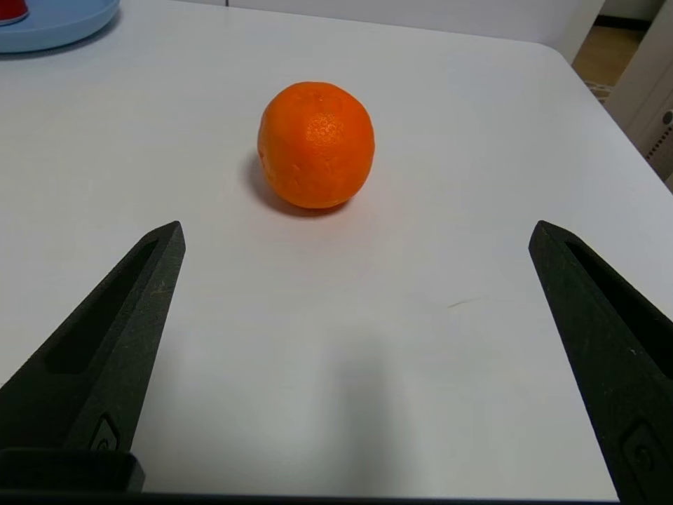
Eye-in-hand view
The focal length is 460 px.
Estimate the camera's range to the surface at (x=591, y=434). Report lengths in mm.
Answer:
221 mm.
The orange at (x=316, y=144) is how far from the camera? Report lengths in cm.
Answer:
25.6 cm.
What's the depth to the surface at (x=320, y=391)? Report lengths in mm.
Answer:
217 mm.
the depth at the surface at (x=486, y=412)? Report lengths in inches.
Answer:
8.7 in.
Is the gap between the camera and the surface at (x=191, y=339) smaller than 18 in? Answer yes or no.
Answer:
Yes.
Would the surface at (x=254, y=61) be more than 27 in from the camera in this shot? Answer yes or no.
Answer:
No.
